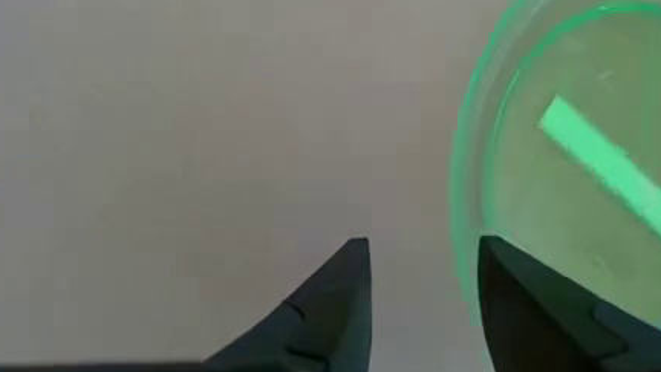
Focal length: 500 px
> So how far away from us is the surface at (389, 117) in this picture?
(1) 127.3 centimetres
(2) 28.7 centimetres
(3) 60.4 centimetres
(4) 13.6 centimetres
4
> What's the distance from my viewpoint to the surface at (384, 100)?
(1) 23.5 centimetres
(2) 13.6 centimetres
2
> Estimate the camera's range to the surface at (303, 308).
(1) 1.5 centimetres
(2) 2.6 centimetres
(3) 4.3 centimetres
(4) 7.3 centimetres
4
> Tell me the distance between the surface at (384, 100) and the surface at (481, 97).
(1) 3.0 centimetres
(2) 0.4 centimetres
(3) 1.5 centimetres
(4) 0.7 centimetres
1
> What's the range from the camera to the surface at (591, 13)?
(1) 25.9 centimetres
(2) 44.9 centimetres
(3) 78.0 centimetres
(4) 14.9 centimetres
4
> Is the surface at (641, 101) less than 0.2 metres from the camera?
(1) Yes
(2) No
1
